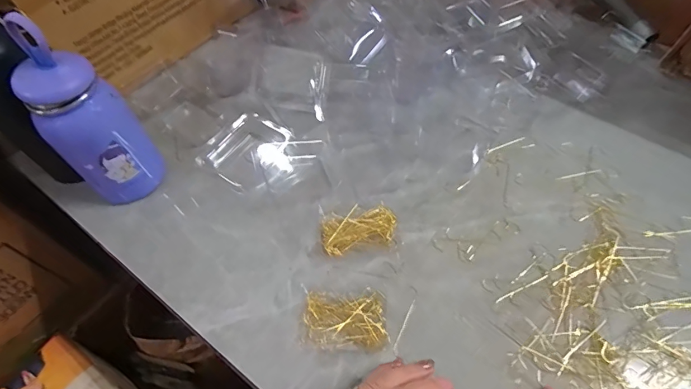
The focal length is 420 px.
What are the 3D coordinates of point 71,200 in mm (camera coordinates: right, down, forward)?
(-301, 7, 458)

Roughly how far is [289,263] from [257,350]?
0.083 m

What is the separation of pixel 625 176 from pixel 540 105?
0.118m

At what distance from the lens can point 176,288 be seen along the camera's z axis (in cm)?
39.0

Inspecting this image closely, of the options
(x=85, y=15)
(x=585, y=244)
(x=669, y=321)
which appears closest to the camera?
(x=669, y=321)

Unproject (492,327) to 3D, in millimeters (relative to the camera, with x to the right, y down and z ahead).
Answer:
(124, 112, 351)

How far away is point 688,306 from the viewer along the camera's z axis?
1.149ft

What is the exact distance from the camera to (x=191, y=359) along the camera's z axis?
0.682m

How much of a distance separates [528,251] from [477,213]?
5.7 centimetres

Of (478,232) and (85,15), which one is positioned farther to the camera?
(85,15)

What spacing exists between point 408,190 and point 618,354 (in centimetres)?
22.6

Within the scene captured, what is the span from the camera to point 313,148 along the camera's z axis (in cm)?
47.2

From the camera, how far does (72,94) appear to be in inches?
13.50

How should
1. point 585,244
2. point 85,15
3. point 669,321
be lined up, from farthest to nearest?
point 85,15
point 585,244
point 669,321

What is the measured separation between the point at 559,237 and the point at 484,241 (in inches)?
2.78

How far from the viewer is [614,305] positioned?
356 mm

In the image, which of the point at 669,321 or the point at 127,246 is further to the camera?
the point at 127,246

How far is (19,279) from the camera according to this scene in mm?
613

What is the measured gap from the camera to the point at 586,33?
531 mm

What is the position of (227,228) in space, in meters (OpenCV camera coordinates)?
(-0.122, 0.035, 0.429)

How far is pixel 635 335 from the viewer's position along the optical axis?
1.112 feet

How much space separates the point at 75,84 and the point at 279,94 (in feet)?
0.763

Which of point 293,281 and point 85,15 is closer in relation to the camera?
point 293,281
